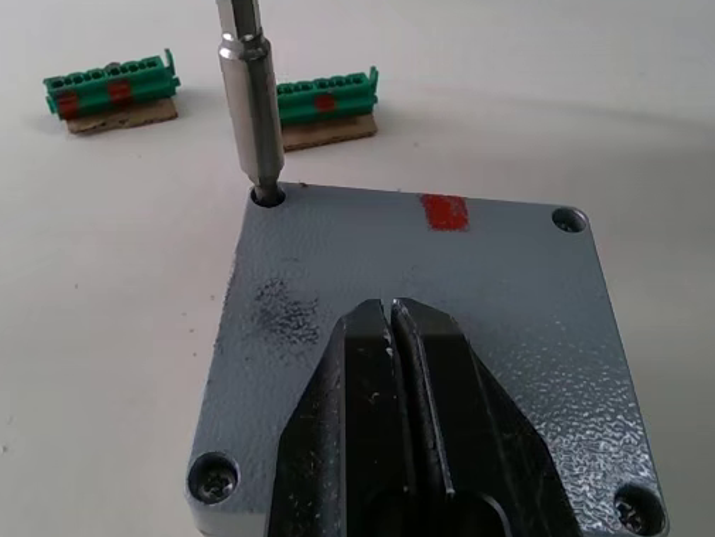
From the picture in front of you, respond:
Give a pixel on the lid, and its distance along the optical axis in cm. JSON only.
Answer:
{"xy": [504, 285], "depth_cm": 11.6}

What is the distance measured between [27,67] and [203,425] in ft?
0.71

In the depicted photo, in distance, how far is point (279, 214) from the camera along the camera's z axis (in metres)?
0.12

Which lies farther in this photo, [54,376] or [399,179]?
[399,179]

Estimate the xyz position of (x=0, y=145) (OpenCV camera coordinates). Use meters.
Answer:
(-0.136, -0.047, 0.205)

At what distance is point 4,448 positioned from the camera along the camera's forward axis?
139mm

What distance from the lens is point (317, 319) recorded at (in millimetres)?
106

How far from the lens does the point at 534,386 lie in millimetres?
102

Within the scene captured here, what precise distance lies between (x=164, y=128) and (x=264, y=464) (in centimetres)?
16.8

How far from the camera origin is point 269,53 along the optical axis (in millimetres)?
101

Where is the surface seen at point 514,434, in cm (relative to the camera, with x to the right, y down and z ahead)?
(2.0, 2.1, 7.0)

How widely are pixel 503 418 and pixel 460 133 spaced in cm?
17.6

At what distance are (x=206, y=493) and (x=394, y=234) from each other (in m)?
0.06

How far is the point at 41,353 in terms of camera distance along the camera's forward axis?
0.511 ft

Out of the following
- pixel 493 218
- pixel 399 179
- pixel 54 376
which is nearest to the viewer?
pixel 493 218

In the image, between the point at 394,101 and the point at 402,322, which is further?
the point at 394,101

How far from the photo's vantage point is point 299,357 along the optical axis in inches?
3.95

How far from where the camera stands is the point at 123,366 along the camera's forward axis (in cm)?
15.6
